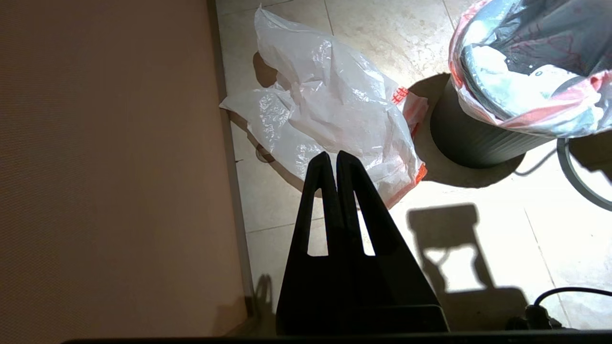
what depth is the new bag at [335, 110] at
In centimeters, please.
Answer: 58.3
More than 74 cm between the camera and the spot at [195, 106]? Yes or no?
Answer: No.
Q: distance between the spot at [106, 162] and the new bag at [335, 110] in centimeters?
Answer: 39.9
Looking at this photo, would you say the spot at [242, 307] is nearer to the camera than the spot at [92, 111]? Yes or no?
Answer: No.
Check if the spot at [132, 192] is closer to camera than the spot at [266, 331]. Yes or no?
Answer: Yes.
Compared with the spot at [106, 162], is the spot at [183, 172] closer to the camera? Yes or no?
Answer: No.
